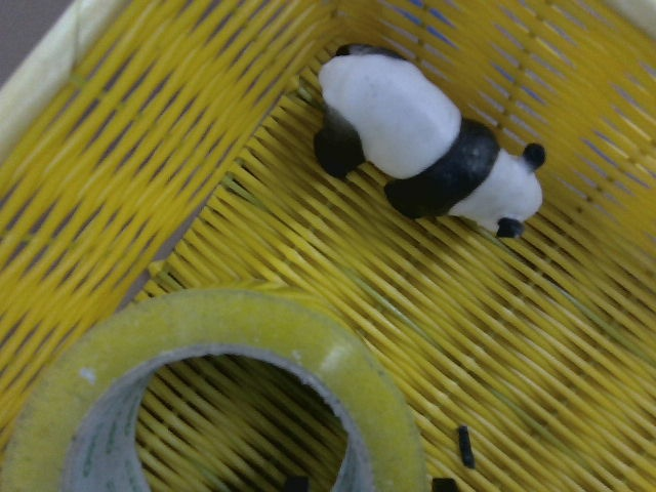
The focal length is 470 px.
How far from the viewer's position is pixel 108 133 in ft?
0.444

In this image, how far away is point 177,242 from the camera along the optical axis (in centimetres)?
17.9

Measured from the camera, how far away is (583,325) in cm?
18.0

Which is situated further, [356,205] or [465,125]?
[356,205]

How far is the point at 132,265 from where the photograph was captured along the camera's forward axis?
168 mm

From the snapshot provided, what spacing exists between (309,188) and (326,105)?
3.9 cm

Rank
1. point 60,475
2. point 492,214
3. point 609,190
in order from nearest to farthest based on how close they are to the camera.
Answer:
point 60,475
point 492,214
point 609,190

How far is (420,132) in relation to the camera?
136mm

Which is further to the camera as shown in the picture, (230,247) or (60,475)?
(230,247)

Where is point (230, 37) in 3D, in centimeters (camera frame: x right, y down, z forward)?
(-3.1, -6.5, 14.7)

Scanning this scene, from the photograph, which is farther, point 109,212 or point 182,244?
point 182,244

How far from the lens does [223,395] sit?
17.7 cm

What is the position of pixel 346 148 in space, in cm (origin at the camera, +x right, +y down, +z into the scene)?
(0.6, -3.1, 15.3)

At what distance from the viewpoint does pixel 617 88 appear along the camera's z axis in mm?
137

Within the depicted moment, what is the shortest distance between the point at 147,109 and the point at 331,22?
7.6 centimetres

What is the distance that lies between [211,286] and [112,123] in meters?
0.066

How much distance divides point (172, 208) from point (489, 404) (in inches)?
5.41

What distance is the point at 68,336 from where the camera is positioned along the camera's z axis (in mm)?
164

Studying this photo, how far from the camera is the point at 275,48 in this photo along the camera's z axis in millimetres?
163

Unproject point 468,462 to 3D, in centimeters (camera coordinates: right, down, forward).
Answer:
(5.2, 8.1, 17.6)

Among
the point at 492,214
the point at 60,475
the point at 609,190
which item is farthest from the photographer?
the point at 609,190

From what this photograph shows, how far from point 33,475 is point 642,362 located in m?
0.205

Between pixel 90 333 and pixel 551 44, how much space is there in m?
0.154
